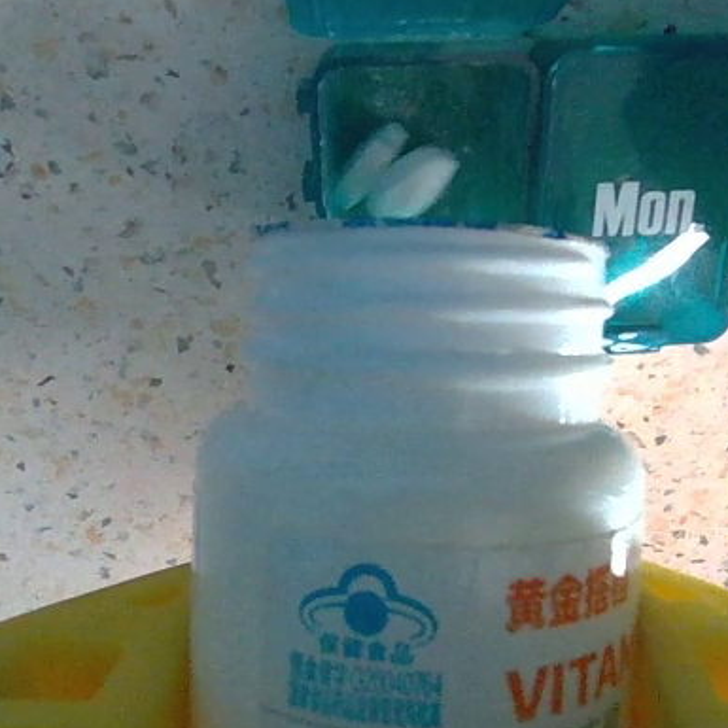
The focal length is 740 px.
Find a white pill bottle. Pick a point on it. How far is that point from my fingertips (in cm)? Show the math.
Where the fingertips would meet: pixel (401, 596), depth: about 9.3 cm
White pill bottle: pixel (418, 505), depth: about 5.5 cm
Forward = object depth - fingertip depth = 5.5 - 9.3 = -3.8 cm
Right of the fingertips: about 0.1 cm
Down from the fingertips: about -2.1 cm
Total distance = sqrt(forward^2 + right^2 + down^2) = sqrt((-3.8)^2 + 0.1^2 + (-2.1)^2) = 4.3 cm
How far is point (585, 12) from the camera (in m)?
0.103
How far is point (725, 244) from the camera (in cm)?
9.6
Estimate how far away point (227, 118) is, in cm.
10.7
